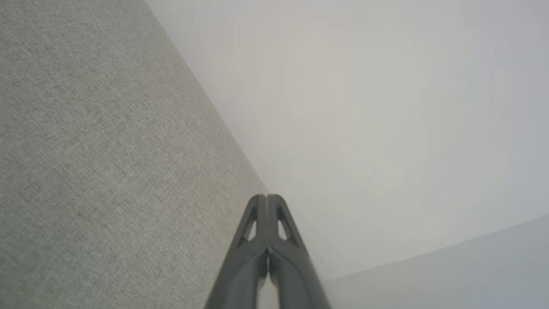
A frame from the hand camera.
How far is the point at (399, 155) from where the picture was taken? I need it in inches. 26 in
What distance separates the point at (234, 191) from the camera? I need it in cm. 36 cm
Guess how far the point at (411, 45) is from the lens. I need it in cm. 51 cm
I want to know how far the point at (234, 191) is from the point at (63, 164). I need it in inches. 8 in
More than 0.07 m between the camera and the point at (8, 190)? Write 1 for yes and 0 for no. 1
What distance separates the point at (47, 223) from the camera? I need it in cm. 15 cm
